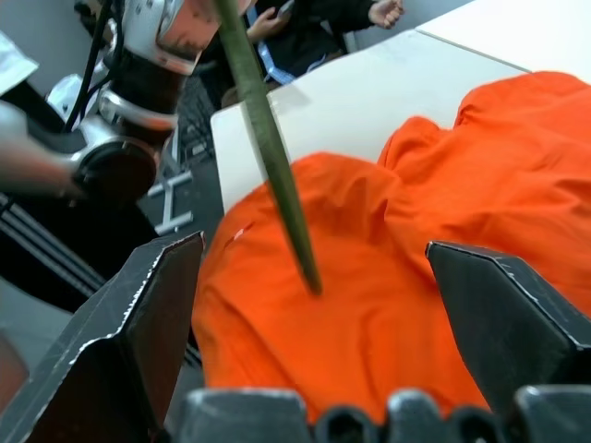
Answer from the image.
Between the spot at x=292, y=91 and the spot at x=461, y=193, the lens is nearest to the spot at x=461, y=193.
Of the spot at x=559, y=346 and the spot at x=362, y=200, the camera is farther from the spot at x=362, y=200.
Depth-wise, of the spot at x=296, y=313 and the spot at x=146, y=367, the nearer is the spot at x=146, y=367.
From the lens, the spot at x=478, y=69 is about 0.471 meters away.
